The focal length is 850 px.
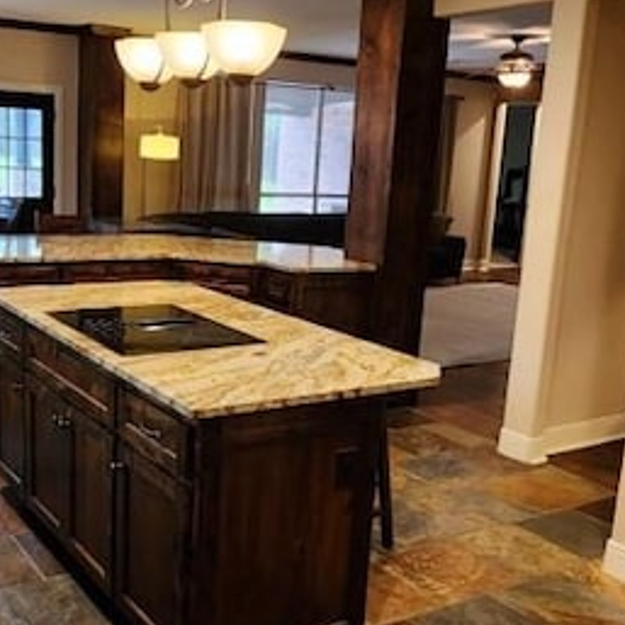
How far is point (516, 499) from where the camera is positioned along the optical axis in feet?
13.0

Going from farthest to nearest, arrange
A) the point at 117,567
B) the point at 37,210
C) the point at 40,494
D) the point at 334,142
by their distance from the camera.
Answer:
the point at 334,142, the point at 37,210, the point at 40,494, the point at 117,567

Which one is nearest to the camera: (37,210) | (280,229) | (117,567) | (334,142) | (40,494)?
(117,567)

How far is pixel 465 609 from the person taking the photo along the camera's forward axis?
296cm

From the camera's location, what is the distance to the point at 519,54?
26.5 ft

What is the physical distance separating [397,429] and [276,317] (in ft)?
6.23

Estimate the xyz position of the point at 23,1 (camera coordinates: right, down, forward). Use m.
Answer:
(-2.37, -2.52, 6.72)

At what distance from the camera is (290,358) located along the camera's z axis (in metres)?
2.54

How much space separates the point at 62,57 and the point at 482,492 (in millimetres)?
6277

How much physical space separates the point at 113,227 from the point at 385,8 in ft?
11.2

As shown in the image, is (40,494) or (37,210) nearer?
(40,494)

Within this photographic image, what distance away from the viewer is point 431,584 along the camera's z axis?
3.11 meters

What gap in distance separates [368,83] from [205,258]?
1.36 metres

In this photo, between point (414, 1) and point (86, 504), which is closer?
point (86, 504)

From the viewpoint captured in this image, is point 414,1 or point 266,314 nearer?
point 266,314

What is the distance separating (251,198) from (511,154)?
4679mm

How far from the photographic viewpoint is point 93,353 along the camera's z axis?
2.48 metres

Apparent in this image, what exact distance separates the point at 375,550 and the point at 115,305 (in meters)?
1.40

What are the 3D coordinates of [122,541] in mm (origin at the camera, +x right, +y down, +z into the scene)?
(-581, 695, 2492)

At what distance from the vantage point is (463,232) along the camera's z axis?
12562 millimetres

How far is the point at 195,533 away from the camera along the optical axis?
217cm

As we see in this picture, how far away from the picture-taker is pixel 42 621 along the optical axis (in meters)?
2.62

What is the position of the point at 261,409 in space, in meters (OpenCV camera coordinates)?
(-0.14, 0.25, 2.15)
